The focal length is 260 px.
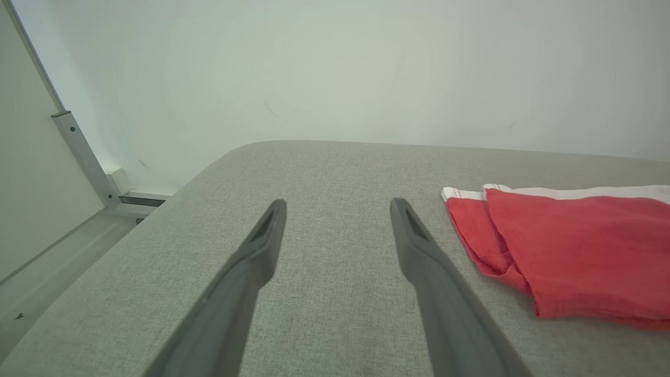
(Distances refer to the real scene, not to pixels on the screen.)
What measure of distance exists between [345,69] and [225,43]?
28.6cm

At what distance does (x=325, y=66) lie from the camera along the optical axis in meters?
0.583

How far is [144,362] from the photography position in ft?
0.583

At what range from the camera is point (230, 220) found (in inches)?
11.68

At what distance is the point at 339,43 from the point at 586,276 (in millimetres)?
576

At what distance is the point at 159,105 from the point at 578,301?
89.5cm

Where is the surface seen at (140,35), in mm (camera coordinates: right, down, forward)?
(-475, -403, 600)

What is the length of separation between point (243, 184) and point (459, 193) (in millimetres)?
286

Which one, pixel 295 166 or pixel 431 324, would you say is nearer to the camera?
pixel 431 324

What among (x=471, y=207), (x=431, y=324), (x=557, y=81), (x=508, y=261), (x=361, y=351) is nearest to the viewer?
(x=431, y=324)

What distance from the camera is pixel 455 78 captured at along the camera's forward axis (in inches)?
22.01

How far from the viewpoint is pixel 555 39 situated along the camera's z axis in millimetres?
492

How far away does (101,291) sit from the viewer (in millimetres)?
233

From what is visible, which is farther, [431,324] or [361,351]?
[361,351]

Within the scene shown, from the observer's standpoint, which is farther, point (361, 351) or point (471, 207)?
point (471, 207)

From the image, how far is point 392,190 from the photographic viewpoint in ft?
1.056

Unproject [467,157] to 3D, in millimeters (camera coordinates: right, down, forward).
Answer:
(214, -68, 406)

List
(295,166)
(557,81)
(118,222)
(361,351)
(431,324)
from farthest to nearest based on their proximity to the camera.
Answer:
(118,222) → (557,81) → (295,166) → (361,351) → (431,324)

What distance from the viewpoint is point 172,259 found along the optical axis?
258 millimetres

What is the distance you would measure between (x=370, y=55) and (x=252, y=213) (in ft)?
1.507

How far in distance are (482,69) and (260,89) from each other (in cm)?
51.2

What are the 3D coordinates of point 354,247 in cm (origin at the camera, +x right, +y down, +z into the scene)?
(2.0, 4.7, 25.0)

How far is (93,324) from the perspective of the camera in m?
0.204
